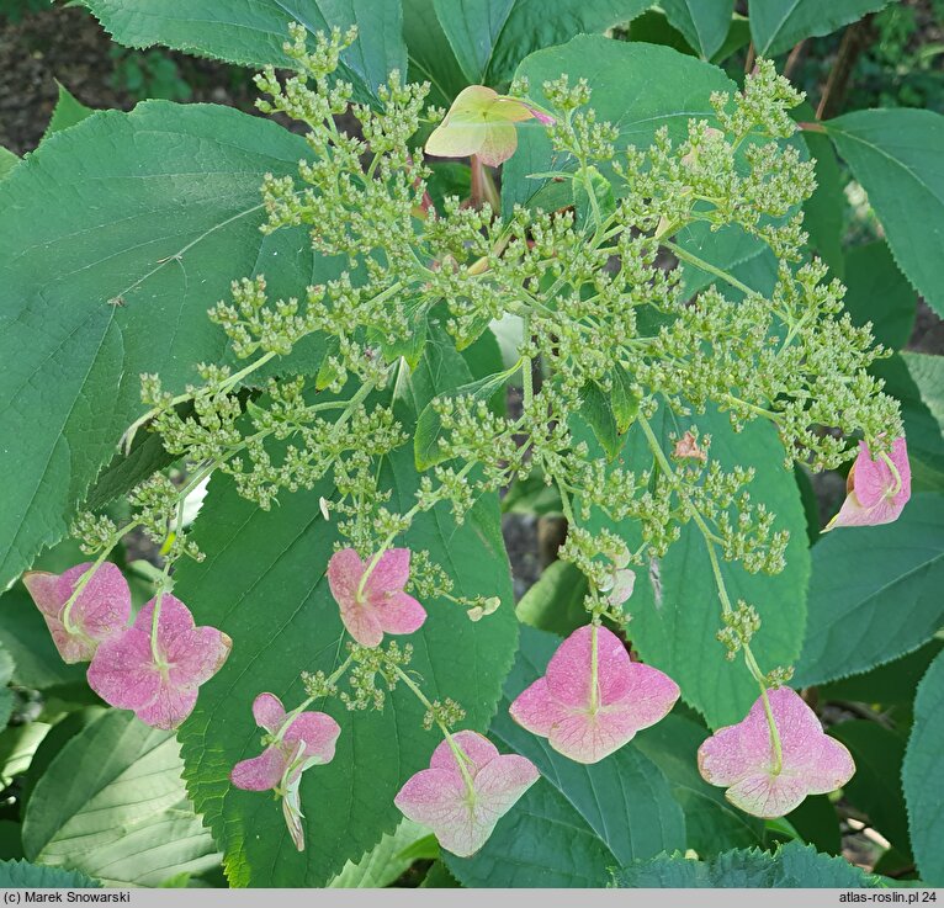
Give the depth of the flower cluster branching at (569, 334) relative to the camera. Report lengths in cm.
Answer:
About 34.2 cm from the camera.
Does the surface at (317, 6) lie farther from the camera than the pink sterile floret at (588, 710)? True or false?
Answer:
True
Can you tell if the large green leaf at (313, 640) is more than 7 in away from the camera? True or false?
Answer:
True
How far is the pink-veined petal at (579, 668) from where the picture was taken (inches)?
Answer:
Approximately 14.2 in.
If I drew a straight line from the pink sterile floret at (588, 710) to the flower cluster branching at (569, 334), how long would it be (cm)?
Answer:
Around 7.9 cm, point to point.
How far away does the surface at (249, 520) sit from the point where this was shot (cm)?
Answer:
Maybe 41.5 cm.
